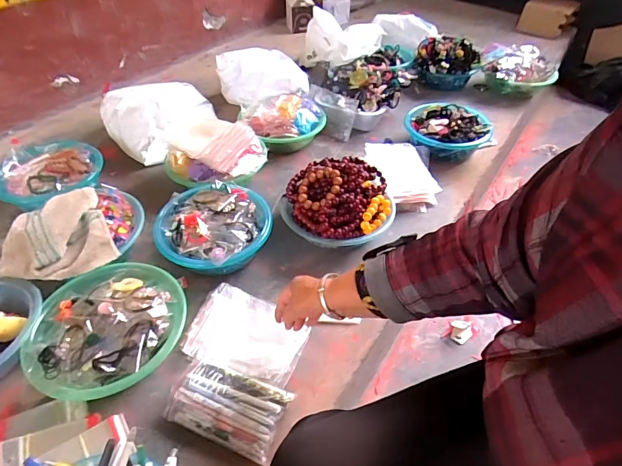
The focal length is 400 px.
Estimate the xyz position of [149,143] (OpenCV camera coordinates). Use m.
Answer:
(-0.406, -0.226, 0.997)

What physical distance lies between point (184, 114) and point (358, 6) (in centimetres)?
128.5

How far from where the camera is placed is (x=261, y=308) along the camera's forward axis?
0.727m

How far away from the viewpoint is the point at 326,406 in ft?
2.017

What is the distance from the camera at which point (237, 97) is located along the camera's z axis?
3.987 ft

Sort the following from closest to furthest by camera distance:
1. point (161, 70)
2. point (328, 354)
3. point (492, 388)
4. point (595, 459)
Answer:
point (595, 459)
point (492, 388)
point (328, 354)
point (161, 70)

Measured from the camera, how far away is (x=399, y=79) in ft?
3.861

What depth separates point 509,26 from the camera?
6.057 feet

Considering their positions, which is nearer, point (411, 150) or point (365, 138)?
point (411, 150)

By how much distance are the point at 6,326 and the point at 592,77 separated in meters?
2.133

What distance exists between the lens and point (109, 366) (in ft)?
1.906

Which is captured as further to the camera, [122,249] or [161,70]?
[161,70]

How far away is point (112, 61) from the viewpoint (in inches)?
52.99

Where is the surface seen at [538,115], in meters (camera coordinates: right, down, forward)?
(0.920, -0.476, 1.597)

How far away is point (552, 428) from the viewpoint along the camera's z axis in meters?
0.207

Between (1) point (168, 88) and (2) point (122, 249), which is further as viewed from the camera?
(1) point (168, 88)

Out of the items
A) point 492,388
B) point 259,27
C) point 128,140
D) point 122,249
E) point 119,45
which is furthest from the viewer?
point 259,27

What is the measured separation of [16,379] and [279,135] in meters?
0.737

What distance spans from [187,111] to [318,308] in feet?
2.906

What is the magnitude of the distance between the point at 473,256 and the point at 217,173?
0.633 m

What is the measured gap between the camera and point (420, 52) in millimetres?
1294

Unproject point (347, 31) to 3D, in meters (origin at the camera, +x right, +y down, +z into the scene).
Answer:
(0.132, -0.728, 1.428)

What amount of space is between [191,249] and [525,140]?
1372 millimetres
